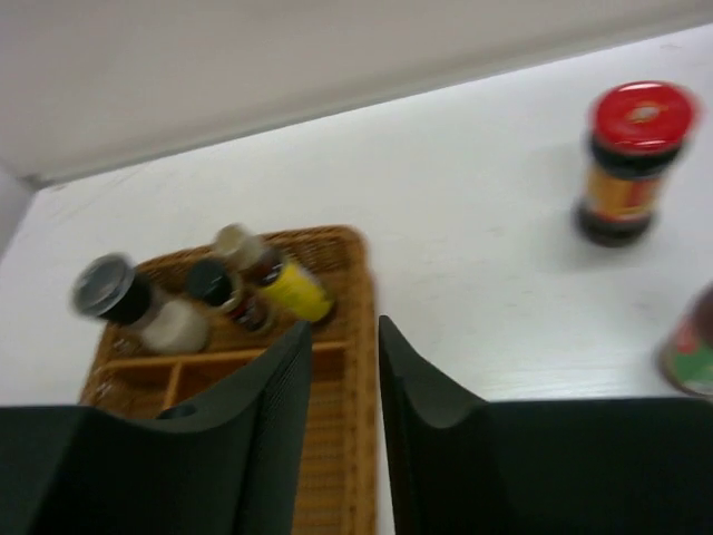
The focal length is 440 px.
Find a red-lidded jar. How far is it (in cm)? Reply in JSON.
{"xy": [626, 167], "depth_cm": 31.2}
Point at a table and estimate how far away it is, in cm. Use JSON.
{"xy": [479, 224], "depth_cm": 45.8}
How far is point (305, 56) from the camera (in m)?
0.576
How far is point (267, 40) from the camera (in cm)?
55.9
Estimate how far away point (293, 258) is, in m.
0.461
